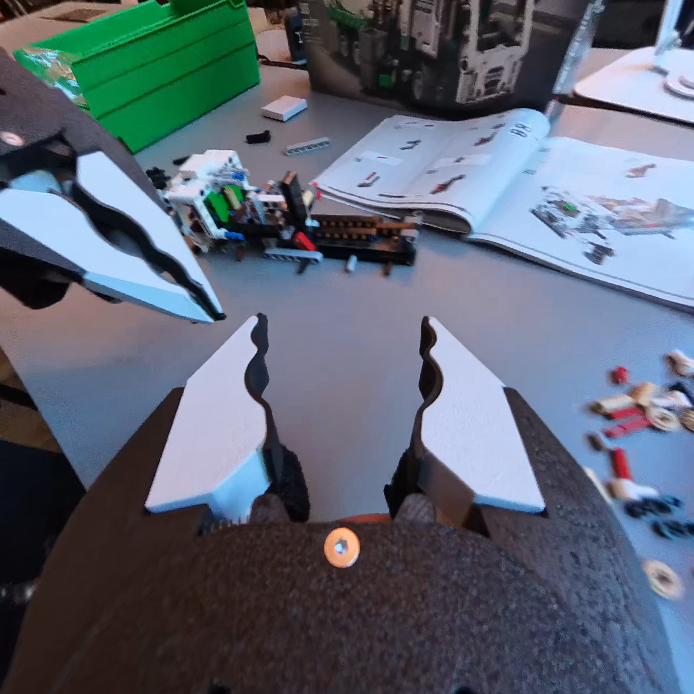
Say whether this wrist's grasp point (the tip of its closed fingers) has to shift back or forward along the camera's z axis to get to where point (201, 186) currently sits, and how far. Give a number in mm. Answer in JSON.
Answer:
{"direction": "forward", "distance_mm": 75}

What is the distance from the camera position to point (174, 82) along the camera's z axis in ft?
1.370

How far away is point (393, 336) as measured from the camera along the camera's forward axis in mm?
208

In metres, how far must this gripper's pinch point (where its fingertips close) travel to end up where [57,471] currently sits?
0.229

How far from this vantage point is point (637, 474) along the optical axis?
5.78 inches

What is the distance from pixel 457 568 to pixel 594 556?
0.027 metres

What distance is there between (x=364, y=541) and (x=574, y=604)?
0.034 m

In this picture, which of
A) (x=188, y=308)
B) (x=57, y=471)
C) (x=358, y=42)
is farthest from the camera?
(x=358, y=42)

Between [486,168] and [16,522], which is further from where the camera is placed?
[486,168]

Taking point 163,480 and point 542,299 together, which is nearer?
point 163,480

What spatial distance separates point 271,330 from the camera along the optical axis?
22.6cm

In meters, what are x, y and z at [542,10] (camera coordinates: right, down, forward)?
(0.168, -0.290, 0.251)

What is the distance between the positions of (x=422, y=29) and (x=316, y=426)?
1.402 ft

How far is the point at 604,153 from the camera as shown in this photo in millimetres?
278

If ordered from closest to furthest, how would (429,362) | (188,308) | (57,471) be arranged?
(429,362) < (188,308) < (57,471)

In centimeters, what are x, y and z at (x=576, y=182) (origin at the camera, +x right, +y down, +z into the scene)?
(20.6, -14.7, 26.1)

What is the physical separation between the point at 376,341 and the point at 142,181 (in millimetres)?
171

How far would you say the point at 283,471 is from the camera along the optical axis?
16.7cm

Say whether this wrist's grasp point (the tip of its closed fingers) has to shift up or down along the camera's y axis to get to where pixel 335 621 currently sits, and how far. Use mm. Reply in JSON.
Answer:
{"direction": "down", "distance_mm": 55}

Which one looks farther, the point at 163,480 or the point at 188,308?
the point at 188,308

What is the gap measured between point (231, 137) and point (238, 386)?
46.6cm

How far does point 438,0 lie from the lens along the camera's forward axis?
0.291 meters

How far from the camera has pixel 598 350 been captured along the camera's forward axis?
0.601 feet

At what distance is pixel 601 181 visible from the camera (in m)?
0.258

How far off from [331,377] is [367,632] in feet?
0.521

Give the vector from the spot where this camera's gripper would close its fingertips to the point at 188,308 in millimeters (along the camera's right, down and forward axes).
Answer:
(-93, -8, 21)

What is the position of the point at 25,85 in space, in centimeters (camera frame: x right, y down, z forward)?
(-15.1, -12.3, 13.7)
